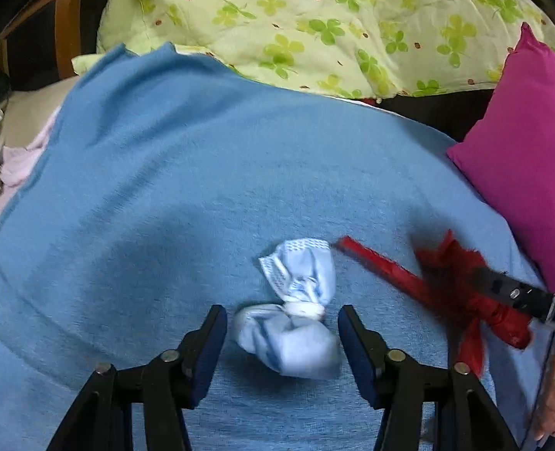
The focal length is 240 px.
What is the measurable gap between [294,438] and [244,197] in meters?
0.17

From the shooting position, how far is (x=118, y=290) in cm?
12.4

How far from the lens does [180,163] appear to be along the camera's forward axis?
0.21 meters

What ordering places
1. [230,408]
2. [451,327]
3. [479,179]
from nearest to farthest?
[230,408] → [451,327] → [479,179]

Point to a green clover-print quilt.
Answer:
[319, 30]

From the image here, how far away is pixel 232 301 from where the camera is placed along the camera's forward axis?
0.437 ft

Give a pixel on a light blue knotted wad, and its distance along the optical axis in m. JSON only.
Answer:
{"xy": [300, 331], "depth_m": 0.097}

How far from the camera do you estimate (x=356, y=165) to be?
0.25 meters

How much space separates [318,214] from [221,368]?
0.13 m

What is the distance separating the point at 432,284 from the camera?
0.15 m

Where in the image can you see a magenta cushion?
[531,138]

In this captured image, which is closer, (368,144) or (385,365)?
(385,365)

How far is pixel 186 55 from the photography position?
0.29 m

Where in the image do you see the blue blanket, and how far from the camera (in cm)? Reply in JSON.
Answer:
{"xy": [164, 215], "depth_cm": 16.6}

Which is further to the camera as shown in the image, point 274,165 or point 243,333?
point 274,165

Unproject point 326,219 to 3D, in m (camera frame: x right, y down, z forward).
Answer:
(0.039, -0.005, 0.185)

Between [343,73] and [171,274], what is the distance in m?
0.62

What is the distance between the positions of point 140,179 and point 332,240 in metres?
0.18

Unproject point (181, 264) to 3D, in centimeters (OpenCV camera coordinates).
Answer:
(-6.2, 2.4, 14.3)

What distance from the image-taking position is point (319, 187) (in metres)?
0.21

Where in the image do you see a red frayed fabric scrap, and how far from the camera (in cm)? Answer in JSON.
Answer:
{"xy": [446, 281], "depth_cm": 15.3}

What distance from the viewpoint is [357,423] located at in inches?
3.61
